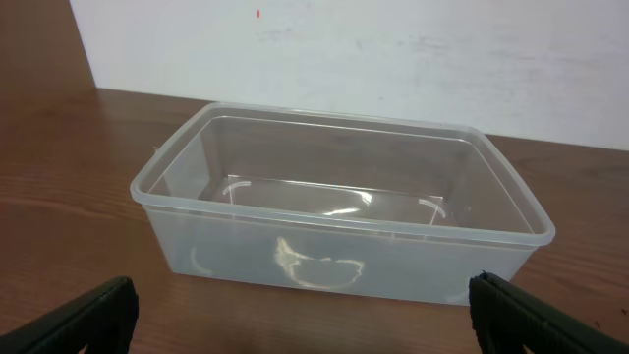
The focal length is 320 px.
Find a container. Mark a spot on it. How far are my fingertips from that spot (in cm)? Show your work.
Where the fingertips would meet: at (312, 290), depth ≈ 9.5 cm
Container: at (302, 200), depth ≈ 40.0 cm
Forward = object depth - fingertip depth = 40.0 - 9.5 = 30.5 cm
Right of the fingertips ≈ -1.5 cm
Down from the fingertips ≈ -0.5 cm
Distance = √(forward² + right² + down²) = √(30.5² + (-1.5)² + (-0.5)²) = 30.5 cm
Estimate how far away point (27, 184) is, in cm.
39.1
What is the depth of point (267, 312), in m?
0.270
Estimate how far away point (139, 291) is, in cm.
8.7
